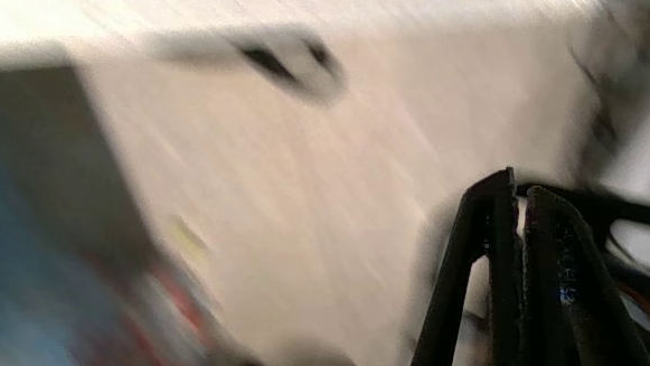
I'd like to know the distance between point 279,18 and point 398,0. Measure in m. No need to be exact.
0.05

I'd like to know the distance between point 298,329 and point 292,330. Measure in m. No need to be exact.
0.01

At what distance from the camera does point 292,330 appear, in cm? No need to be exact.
132

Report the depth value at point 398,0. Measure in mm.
288

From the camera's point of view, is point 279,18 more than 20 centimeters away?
Yep.

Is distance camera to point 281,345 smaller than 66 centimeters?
Nope.

